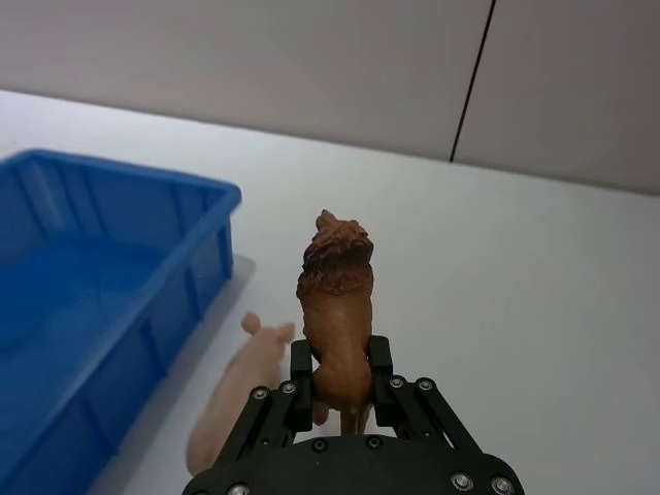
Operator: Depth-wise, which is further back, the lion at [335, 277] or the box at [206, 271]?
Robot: the box
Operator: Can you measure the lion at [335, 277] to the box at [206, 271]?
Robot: 14.1 cm
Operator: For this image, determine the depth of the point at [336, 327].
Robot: 16.0 cm
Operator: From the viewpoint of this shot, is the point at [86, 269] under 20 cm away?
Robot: no
